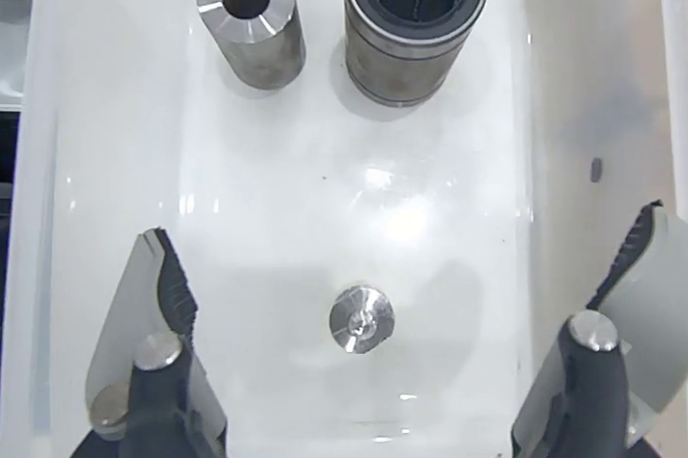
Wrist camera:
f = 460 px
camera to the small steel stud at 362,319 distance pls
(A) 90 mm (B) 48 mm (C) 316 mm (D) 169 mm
(D) 169 mm
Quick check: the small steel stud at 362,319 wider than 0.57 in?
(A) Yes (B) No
(A) Yes
